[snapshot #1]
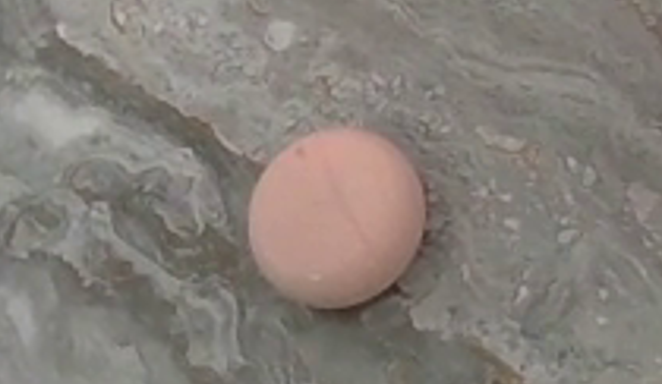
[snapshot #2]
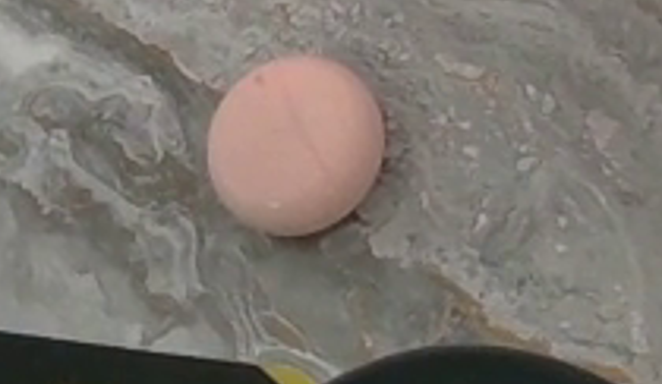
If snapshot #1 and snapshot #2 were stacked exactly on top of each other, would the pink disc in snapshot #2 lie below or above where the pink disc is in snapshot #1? Above.
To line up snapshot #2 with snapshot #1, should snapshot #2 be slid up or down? Down.
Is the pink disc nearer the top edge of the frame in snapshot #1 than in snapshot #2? No.
